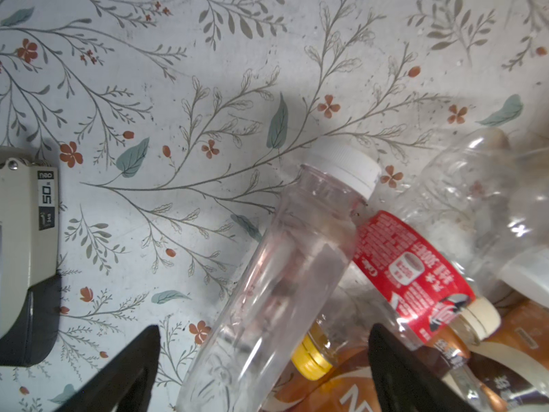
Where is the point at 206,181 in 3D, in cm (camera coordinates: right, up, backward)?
(-5.1, 1.6, -16.8)

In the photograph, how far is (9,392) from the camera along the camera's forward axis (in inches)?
7.59

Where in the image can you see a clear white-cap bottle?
(285, 271)

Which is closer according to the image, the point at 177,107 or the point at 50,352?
the point at 177,107

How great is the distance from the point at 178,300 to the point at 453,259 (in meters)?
0.204

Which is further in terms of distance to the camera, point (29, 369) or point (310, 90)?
point (29, 369)

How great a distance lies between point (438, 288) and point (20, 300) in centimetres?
26.0

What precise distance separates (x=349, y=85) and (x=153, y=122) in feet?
0.460

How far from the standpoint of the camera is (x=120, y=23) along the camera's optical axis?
0.521 ft

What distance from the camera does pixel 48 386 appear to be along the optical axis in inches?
7.51

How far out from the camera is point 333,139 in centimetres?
16.2

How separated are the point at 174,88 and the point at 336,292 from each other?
0.597 feet

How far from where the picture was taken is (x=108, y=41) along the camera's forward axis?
0.160 meters

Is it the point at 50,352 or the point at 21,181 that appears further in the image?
the point at 50,352

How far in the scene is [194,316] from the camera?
179 millimetres

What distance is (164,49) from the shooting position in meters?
0.160

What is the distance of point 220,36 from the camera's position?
6.21 inches

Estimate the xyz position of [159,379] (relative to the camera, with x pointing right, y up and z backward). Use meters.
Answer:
(-0.095, -0.134, -0.186)
